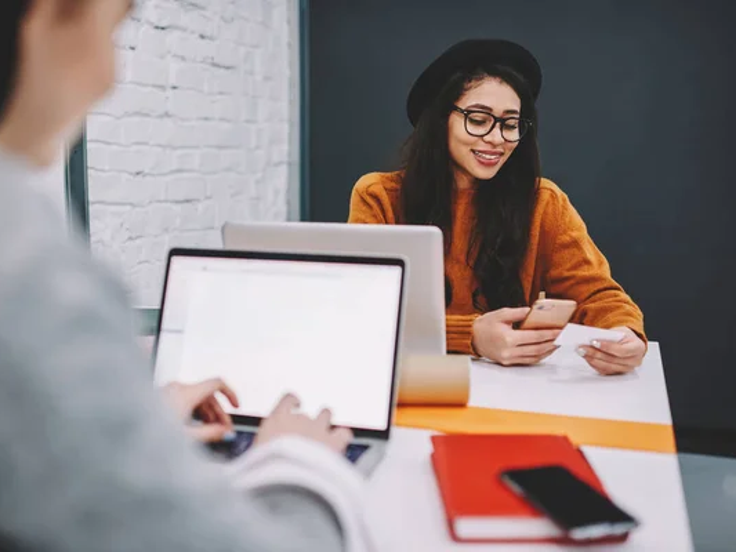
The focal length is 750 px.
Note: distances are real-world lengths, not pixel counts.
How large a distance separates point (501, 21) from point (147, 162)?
1.29 metres

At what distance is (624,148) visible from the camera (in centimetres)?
242

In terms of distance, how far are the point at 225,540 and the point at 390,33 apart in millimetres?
2410

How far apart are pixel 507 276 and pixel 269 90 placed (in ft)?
3.79

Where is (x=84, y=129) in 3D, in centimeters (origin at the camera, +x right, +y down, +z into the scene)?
(-61, -31, 161)

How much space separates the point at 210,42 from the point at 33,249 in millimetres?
1916

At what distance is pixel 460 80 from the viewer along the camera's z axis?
1.82 meters

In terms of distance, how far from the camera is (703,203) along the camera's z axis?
2392 mm

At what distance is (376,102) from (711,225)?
1175mm

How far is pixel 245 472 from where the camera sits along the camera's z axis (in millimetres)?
601

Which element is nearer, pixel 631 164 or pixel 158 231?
pixel 158 231

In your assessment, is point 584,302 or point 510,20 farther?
point 510,20

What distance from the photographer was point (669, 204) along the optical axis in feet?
7.93

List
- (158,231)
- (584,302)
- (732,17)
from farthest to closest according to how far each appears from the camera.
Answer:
(732,17) → (158,231) → (584,302)

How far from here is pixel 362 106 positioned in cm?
264

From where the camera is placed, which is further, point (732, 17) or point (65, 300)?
point (732, 17)

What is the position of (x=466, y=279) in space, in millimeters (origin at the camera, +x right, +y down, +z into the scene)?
(238, 8, 1828)

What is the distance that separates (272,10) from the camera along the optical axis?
98.2 inches

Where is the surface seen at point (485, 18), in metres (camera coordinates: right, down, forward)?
(0.39, -0.85, 2.49)

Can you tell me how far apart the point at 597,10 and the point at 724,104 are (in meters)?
0.49

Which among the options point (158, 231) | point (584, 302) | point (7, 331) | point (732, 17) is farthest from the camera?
point (732, 17)

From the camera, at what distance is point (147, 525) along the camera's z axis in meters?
0.34

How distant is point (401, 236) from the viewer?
3.66 ft
